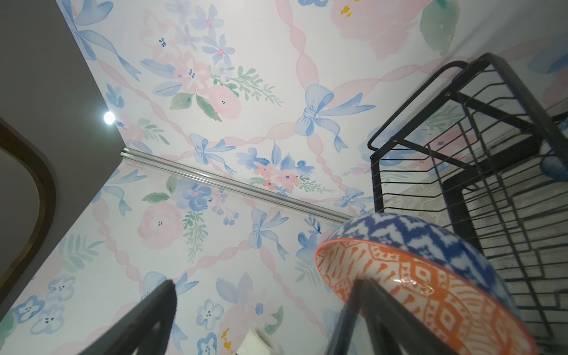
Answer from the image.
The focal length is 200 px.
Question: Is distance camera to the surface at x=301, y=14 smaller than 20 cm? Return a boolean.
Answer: False

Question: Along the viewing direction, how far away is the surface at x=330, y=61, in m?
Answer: 0.380 m

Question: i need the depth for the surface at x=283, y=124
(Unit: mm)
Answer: 525 mm

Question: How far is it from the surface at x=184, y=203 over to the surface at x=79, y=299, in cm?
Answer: 35.0 cm

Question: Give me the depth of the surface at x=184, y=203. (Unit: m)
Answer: 0.724 m

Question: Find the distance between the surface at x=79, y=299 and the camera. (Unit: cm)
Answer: 51.3 cm

